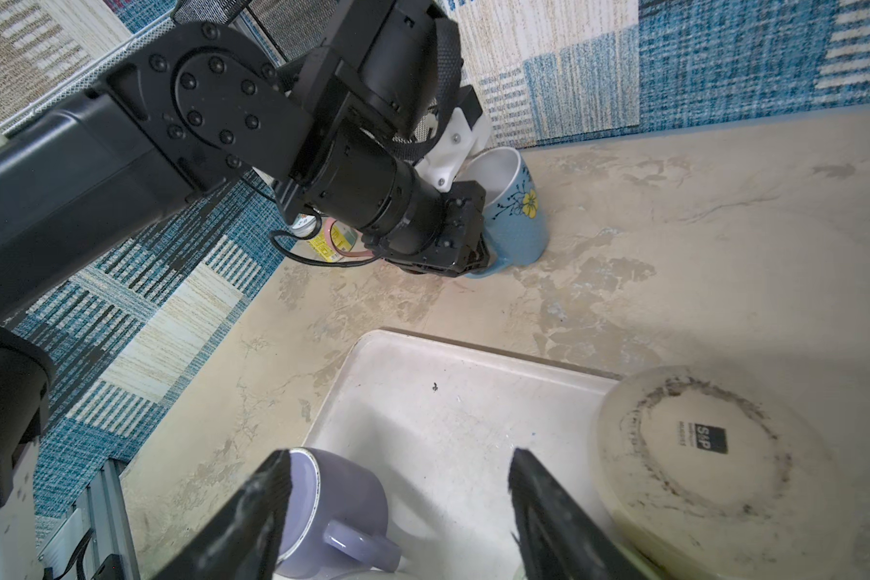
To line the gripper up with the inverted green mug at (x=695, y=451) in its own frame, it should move 13.6 cm to the right and 4.2 cm down.
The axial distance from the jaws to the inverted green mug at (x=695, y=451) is 3.8 cm.
